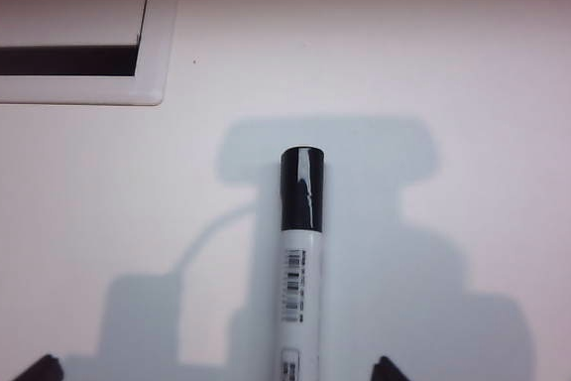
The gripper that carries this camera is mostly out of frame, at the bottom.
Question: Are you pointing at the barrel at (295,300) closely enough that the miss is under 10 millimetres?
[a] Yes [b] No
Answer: [b] No

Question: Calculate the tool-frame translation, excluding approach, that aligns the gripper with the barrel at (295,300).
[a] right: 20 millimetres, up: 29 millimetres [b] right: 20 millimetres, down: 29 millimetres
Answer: [b] right: 20 millimetres, down: 29 millimetres

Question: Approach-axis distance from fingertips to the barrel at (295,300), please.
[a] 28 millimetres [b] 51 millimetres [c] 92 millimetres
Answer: [b] 51 millimetres

